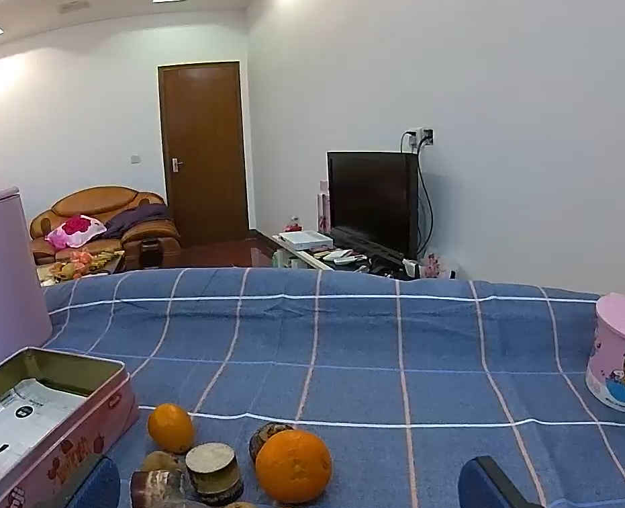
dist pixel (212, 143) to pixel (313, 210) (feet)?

6.2

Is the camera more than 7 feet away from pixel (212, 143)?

Yes.

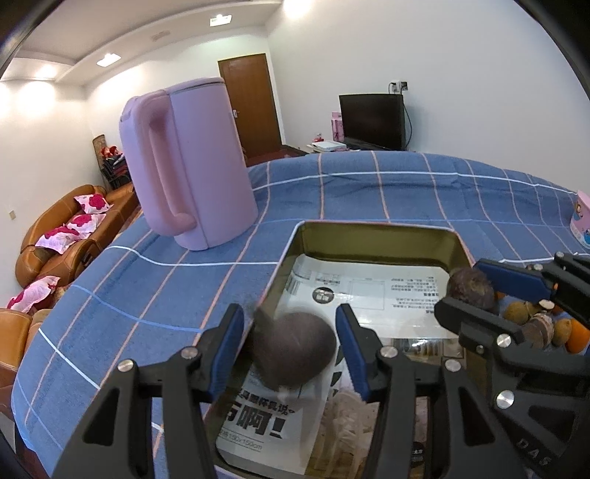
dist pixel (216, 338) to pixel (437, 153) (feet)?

5.4

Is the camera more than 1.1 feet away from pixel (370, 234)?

No.

